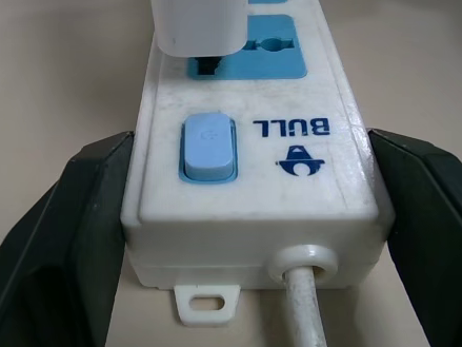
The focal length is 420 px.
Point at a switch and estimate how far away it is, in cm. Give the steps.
Location: (209, 145)
Edge pixels: (181, 147), (235, 147)
Size in the image = 235 - 181 = 54 px
Physical size: about 1.2 cm
Depth = focal length * physical size / size in the image = 420 * 1.2 / 54 = 9.3 cm
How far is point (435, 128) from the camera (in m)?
0.139
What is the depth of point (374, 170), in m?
0.089
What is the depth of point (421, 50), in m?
0.168
